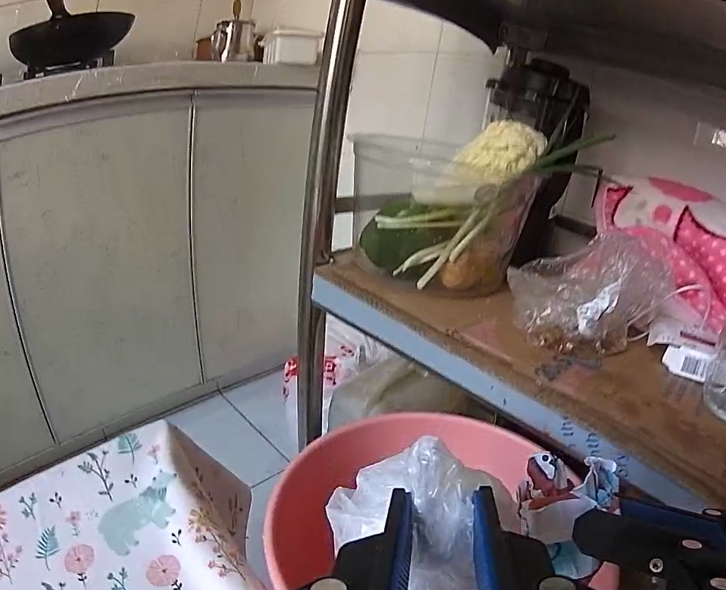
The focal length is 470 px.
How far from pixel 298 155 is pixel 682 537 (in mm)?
1031

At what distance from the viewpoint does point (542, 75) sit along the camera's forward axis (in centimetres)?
55.5

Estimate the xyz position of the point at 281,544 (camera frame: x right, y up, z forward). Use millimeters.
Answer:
(-51, -138, 237)

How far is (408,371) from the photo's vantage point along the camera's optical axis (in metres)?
0.62

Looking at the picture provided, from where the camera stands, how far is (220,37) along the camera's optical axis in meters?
1.04

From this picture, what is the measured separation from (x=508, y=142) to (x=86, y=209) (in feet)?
2.36

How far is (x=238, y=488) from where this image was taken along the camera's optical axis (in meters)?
0.39

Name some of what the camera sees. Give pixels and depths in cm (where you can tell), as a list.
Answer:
- flowered tablecloth (69, 553): 21.4 cm
- steel shelf (524, 364): 38.4 cm
- pink plastic basin (296, 516): 27.0 cm
- crumpled clear plastic bag (440, 478)

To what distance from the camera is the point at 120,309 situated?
2.840ft

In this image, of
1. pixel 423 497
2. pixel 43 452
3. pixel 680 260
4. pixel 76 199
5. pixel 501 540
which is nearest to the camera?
pixel 501 540

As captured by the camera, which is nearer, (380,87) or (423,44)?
(423,44)

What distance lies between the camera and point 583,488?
0.518ft

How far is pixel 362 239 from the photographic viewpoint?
20.35 inches

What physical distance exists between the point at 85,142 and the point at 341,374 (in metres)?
0.67

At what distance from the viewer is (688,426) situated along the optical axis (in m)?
0.30

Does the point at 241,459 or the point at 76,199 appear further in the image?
the point at 241,459

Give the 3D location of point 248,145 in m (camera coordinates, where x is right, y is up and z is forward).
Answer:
(-0.246, 0.319, 0.939)

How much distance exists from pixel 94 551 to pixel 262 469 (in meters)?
0.74
